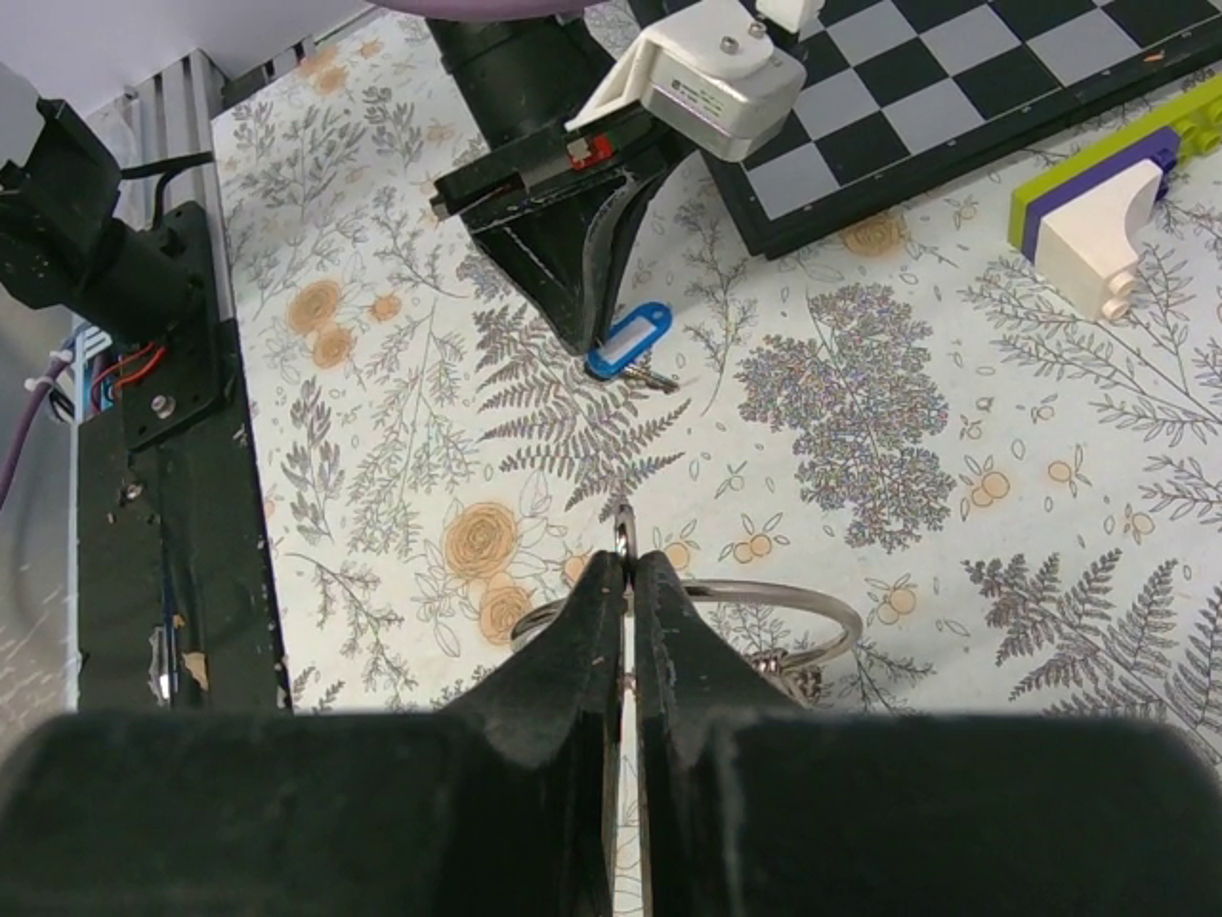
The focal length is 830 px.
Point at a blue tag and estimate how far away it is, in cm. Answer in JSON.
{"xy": [640, 329], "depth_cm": 41.3}
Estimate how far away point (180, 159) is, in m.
0.617
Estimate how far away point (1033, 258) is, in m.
0.357
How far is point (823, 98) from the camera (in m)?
0.415
